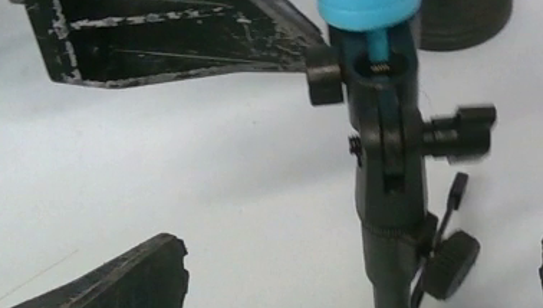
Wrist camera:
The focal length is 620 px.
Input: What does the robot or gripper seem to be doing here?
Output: It seems to be approaching or handling a black stand with adjustment knobs on a white surface.
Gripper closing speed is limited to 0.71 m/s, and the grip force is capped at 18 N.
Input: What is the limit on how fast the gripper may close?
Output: 0.71 m/s
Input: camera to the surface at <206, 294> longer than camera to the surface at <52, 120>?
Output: No
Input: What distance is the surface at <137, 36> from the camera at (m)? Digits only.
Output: 0.202
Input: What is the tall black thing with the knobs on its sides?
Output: An adjustable stand or tripod
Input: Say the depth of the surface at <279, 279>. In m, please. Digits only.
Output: 0.346
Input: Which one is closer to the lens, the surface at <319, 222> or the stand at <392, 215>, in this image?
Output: stand at <392, 215>
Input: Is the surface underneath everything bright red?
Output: No, it's white.
